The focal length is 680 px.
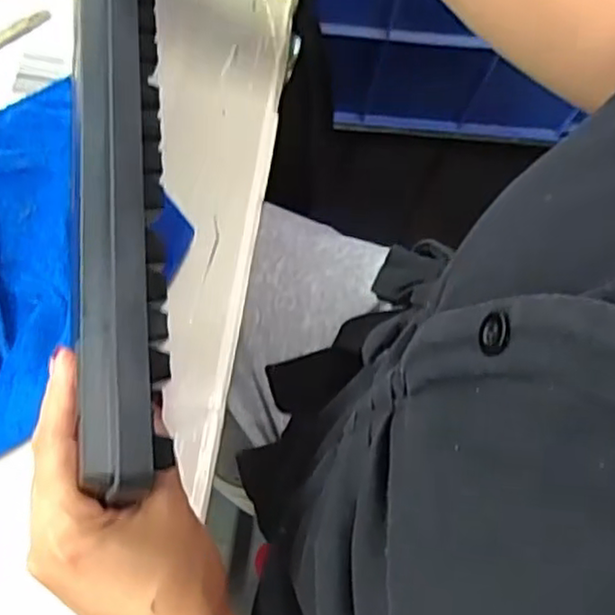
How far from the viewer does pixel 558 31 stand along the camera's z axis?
38.4 centimetres

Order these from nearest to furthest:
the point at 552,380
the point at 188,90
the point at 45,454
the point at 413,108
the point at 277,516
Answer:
the point at 552,380 < the point at 45,454 < the point at 277,516 < the point at 188,90 < the point at 413,108

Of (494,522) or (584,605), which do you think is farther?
(494,522)

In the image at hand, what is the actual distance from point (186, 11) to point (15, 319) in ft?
0.873

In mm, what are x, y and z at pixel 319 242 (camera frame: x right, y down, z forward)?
(8, -48, 525)

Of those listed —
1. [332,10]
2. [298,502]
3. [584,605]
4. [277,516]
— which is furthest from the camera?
[332,10]

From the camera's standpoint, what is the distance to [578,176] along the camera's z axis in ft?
0.721

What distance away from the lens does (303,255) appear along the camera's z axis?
0.510m

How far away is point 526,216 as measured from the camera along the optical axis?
0.735ft

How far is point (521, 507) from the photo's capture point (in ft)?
0.571

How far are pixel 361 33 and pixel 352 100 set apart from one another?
0.115 metres

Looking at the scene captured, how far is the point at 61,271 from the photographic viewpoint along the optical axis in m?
0.423

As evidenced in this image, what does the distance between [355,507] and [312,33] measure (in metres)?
0.510

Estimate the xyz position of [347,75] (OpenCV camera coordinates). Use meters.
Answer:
(0.043, -0.265, 0.829)

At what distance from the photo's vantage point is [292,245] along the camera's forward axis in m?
0.513

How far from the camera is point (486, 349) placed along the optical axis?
0.202m

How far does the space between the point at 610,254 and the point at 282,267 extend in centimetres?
33.0

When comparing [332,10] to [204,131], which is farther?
[332,10]

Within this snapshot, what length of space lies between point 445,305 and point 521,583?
0.099 meters

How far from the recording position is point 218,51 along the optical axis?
1.693 feet

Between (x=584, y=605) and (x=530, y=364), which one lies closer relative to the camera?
(x=584, y=605)

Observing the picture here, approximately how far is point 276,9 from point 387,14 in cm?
25.0

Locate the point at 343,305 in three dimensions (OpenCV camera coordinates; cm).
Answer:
(2.5, -0.1, 49.4)
